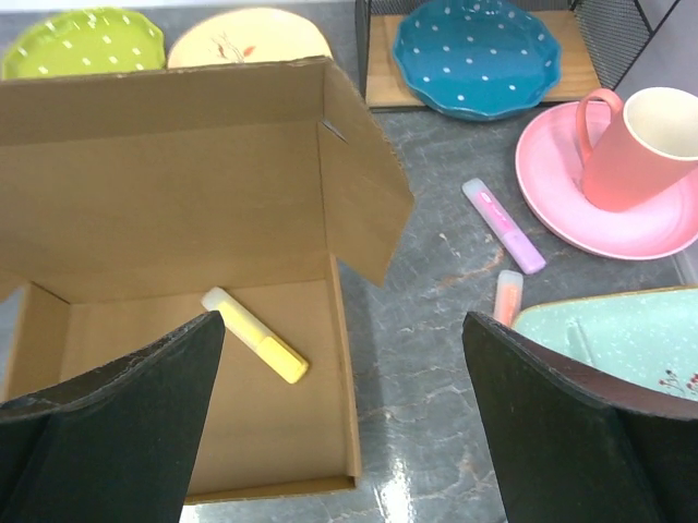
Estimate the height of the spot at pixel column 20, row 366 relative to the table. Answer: 51 millimetres
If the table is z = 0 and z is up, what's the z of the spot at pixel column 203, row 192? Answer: 170 millimetres
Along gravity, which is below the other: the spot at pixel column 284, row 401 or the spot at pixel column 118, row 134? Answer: The spot at pixel column 284, row 401
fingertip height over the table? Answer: 246 millimetres
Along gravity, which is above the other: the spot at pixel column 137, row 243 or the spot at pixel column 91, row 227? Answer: The spot at pixel column 91, row 227
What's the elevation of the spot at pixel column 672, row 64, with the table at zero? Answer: 53 millimetres
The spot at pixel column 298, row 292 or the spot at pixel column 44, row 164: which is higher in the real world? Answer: The spot at pixel column 44, row 164
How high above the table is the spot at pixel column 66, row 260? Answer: 96 millimetres
